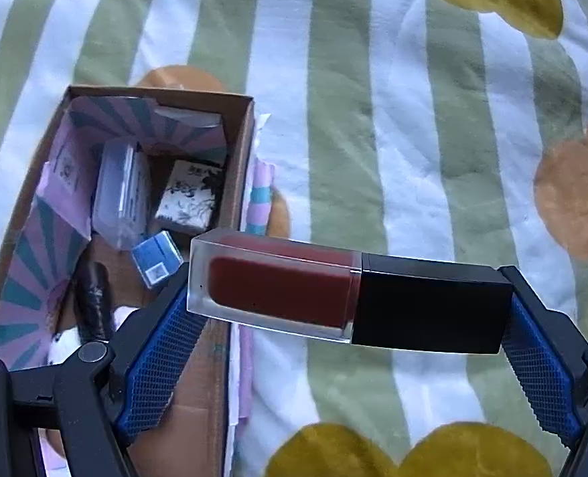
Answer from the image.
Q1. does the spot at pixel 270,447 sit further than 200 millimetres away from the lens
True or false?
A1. True

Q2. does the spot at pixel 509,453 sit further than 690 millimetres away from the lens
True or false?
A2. False

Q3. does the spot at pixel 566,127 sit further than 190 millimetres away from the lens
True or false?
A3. True

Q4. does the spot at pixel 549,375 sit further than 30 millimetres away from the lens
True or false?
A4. True

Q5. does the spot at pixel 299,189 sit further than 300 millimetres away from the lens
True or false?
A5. True

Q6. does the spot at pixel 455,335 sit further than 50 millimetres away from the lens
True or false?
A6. True

